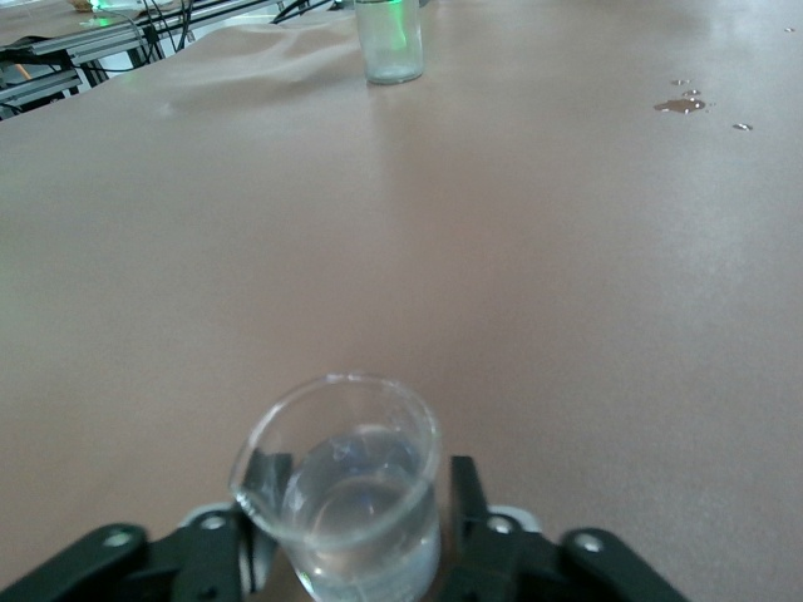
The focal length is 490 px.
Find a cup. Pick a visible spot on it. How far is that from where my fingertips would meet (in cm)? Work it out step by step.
Where the fingertips would meet: at (372, 479), depth ≈ 16.4 cm
Cup: at (333, 473), depth ≈ 15.9 cm
Forward = object depth - fingertip depth = 15.9 - 16.4 = -0.5 cm
Right of the fingertips ≈ -1.3 cm
Down from the fingertips ≈ -0.4 cm
Distance = √(forward² + right² + down²) = √((-0.5)² + (-1.3)² + (-0.4)²) = 1.4 cm
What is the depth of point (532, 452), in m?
0.177
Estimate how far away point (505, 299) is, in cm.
24.4
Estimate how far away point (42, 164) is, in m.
0.469
